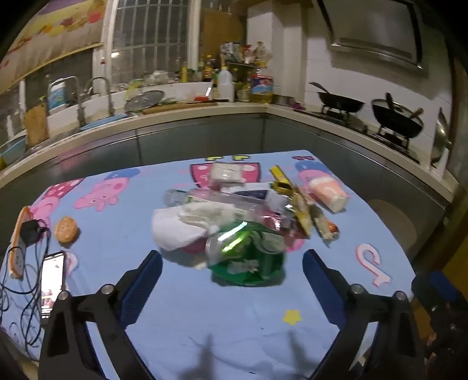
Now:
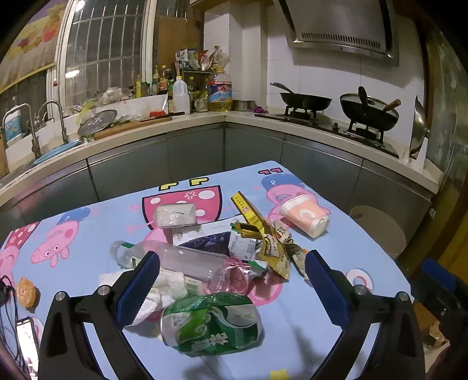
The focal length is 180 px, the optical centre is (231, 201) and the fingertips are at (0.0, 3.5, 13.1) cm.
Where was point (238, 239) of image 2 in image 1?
[274, 195]
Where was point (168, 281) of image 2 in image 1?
[220, 209]
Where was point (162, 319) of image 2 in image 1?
[208, 241]
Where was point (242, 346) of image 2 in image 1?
[268, 277]
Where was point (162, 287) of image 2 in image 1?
[213, 216]
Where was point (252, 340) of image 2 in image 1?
[277, 269]
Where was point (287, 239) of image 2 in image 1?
[312, 205]
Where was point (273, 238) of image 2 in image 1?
[302, 198]
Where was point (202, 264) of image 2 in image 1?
[247, 203]
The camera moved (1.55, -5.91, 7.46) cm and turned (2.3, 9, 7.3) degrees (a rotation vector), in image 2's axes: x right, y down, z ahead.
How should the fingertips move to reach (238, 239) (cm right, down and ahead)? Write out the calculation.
Same point in image 1: (274, 195)
Lens distortion: small
With the camera's turn undone = (274, 195) rotated by (-2.3, -9, -7.3) degrees = (244, 199)
Shift in y = 199 - 239 = -40 px
Pixels from centre = 199 - 201 = -2 px
Depth = (focal length * move down - pixels from centre * move ahead) / shift = (180 * (-5.91) - (-2) * 7.46) / (-40) = (-1063.8 - (-14.92)) / (-40) = -1048.88 / (-40) = 26.2 cm
Right of the camera = (x - centre x) * depth / focal length = (238 - 231) * 26.2 / 180 = 1.0 cm
Down from the camera = (y - centre y) * depth / focal length = (239 - 201) * 26.2 / 180 = 5.5 cm
Offset = (right, down, depth) - fingertips = (1.0, 5.5, 26.2) - (0.0, 3.5, 13.1) = (1.0, 2.0, 13.1) cm
Is that point where the fingertips would close? no
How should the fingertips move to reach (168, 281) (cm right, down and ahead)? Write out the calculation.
Same point in image 1: (220, 209)
Lens distortion: too large to triangulate
Depth ~ 17.0 cm
Right of the camera ~ -6.7 cm
Down from the camera ~ 8.6 cm
Offset = (right, down, depth) - fingertips = (-6.7, 8.6, 17.0) - (0.0, 3.5, 13.1) = (-6.7, 5.1, 3.9) cm
Is that point where the fingertips would close? no
